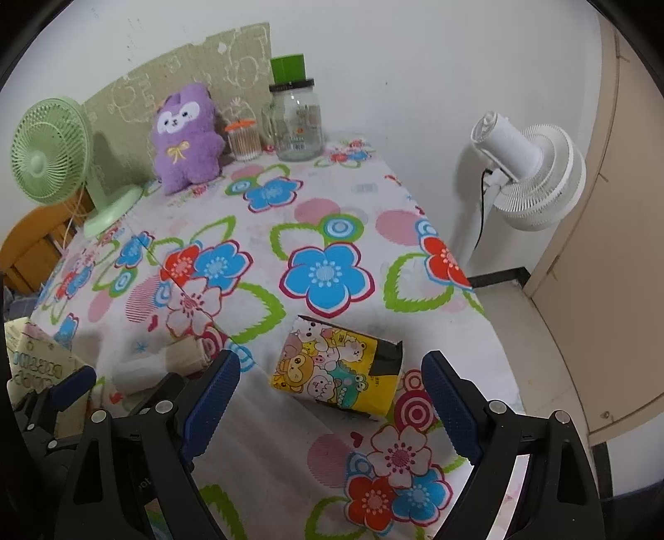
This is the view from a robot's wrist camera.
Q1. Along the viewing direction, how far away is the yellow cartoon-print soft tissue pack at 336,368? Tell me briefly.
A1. Maybe 14.3 cm.

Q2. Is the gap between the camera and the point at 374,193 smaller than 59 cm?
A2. yes

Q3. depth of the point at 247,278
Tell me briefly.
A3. It's 22.9 cm away.

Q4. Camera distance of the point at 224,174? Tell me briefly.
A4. 39.5 cm, roughly.

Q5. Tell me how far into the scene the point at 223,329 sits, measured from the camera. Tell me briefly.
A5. The point at 223,329 sits about 19.4 cm away.

